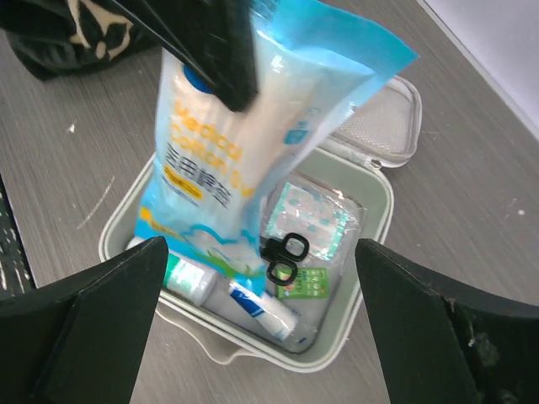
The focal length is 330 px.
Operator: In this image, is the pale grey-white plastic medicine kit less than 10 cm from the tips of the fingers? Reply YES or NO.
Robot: NO
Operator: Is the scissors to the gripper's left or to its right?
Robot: Right
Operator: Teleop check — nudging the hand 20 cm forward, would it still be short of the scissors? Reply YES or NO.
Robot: NO
